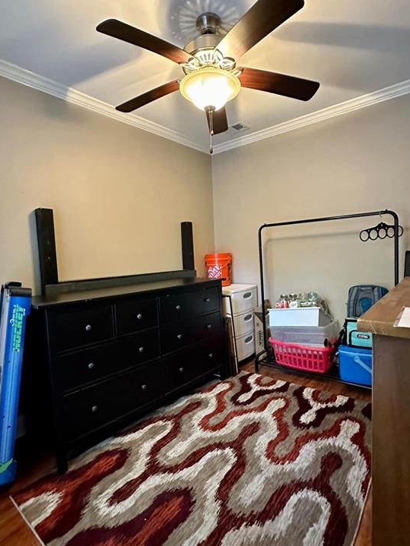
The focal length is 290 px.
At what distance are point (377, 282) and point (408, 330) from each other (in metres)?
2.01

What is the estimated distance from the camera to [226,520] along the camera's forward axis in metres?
1.26

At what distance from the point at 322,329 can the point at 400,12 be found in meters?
2.12

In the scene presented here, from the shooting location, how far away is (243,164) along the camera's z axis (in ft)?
11.0

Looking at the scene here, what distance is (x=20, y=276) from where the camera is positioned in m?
1.98

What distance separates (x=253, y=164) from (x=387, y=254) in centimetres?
164

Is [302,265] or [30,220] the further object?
[302,265]

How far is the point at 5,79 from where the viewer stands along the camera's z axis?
1901mm

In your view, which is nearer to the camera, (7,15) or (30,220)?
(7,15)

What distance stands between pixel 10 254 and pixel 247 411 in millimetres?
1958

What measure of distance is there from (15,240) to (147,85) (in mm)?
1460

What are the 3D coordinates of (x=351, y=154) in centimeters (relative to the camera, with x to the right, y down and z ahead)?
(134, -108, 269)

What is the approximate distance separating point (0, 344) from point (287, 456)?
68.8 inches

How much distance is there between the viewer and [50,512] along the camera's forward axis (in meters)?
1.34

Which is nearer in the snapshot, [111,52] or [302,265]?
[111,52]

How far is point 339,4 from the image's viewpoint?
1515 mm

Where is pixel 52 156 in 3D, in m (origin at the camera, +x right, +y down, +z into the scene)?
(-1.11, -0.85, 2.14)

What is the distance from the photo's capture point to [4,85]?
74.9 inches

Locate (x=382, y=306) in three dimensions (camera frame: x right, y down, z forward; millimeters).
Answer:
(683, 128, 1129)

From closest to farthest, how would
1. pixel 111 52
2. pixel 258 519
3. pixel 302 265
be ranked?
pixel 258 519
pixel 111 52
pixel 302 265

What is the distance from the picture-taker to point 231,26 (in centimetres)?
165

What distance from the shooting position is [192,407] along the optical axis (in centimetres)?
218

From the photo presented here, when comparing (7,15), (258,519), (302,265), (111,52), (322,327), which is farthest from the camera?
(302,265)
